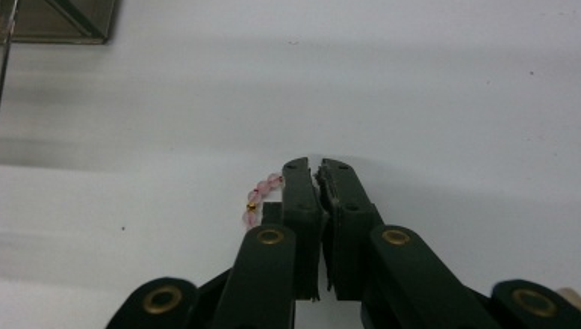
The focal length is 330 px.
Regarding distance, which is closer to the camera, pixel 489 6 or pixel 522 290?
pixel 522 290

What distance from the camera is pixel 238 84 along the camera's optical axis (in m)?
0.126

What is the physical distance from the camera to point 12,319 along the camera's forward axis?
110mm

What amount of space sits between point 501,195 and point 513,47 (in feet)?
0.186

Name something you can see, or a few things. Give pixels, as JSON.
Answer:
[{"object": "pink bead string", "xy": [260, 198]}]

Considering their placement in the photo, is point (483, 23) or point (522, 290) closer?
point (522, 290)

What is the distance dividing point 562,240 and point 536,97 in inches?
1.94

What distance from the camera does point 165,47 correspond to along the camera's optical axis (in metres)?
0.132

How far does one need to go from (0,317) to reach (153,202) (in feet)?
0.211

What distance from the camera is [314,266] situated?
2.83 inches

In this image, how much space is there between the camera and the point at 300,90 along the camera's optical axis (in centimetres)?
12.3

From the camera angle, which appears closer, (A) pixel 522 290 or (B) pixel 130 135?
(A) pixel 522 290

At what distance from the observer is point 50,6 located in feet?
0.368

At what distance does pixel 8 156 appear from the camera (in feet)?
0.412

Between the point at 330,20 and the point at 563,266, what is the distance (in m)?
0.117

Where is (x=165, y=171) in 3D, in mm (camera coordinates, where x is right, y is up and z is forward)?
(-46, -3, 119)

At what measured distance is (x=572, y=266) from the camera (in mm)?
102

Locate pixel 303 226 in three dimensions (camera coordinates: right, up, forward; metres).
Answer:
(0.003, -0.013, 0.069)
